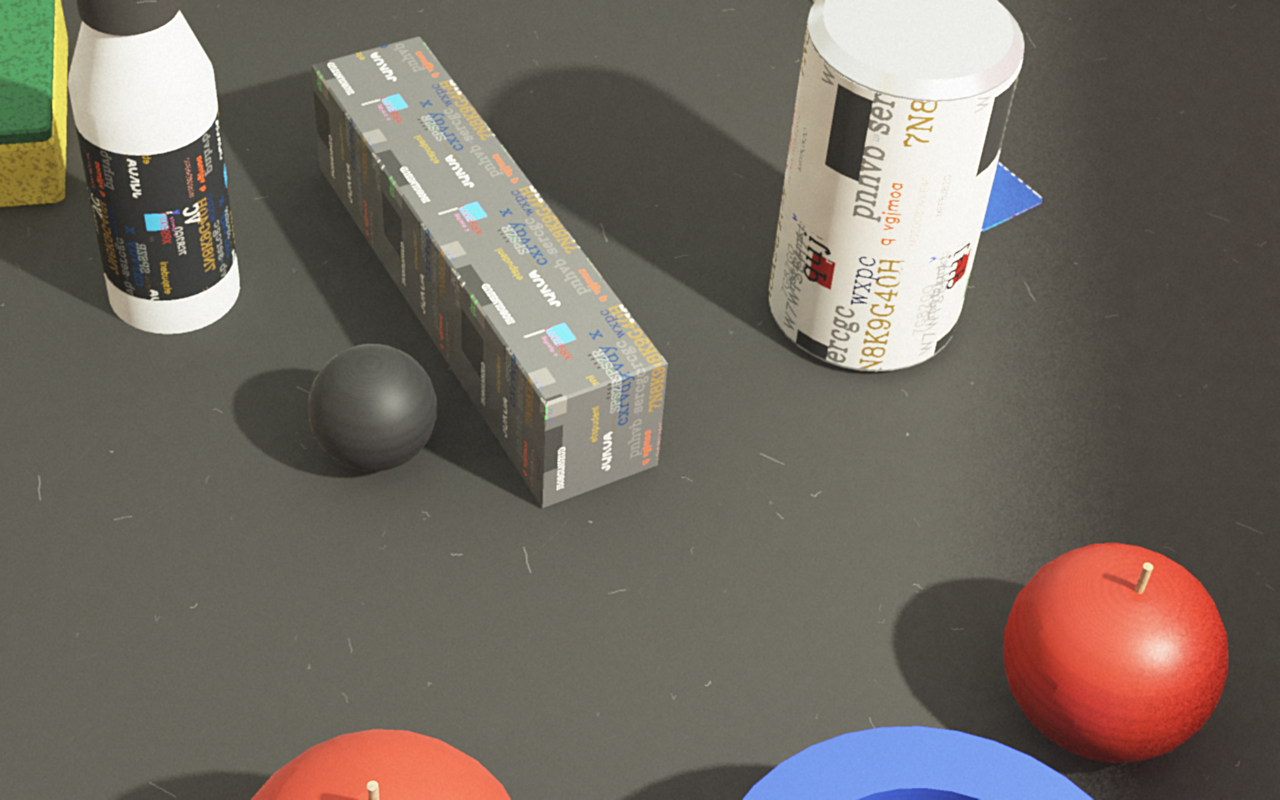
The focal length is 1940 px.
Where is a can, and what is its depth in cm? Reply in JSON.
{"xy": [890, 174], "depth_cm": 58.9}
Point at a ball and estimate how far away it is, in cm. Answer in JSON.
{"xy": [372, 407], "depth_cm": 58.4}
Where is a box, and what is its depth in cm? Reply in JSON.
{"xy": [490, 272], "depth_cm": 60.9}
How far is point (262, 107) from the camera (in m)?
0.734
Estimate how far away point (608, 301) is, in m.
0.603
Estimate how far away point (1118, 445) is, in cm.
63.9
